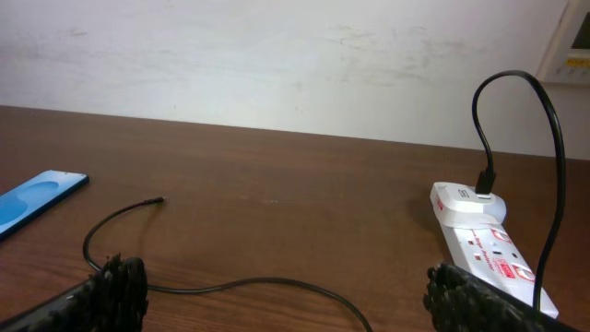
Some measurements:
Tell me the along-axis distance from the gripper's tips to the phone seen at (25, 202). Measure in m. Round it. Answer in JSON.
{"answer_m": 0.25}
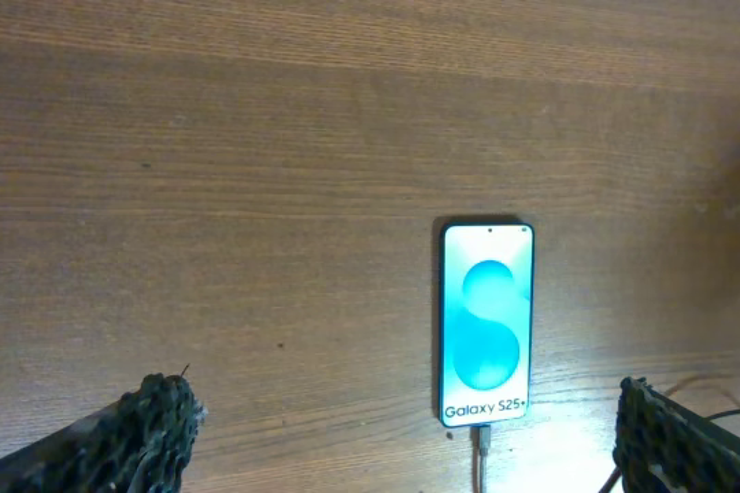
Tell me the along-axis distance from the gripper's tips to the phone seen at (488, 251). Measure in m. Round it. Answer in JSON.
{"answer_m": 0.23}
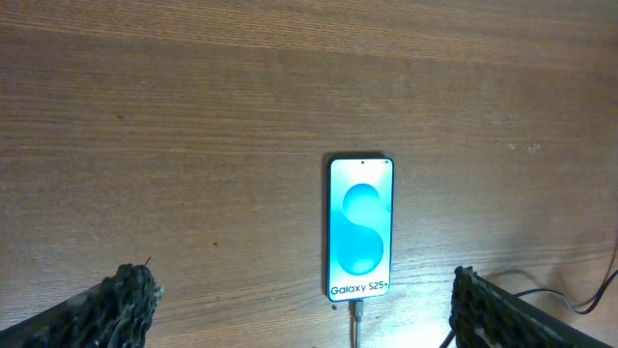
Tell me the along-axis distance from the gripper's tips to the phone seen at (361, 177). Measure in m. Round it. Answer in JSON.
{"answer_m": 0.23}
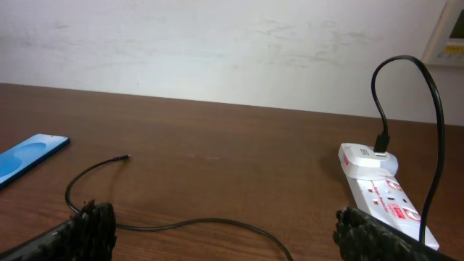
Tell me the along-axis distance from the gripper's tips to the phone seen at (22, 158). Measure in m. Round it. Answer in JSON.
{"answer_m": 0.25}
